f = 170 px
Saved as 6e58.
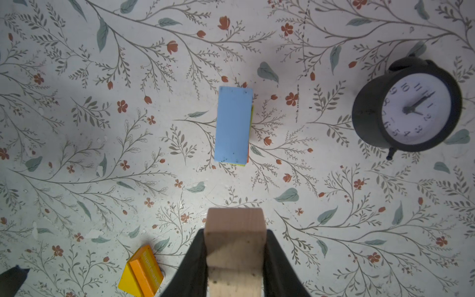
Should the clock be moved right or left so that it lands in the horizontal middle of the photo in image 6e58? left
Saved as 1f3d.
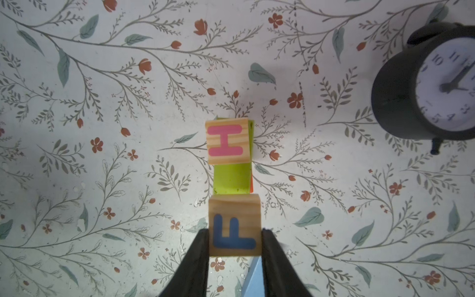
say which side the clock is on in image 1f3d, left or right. right
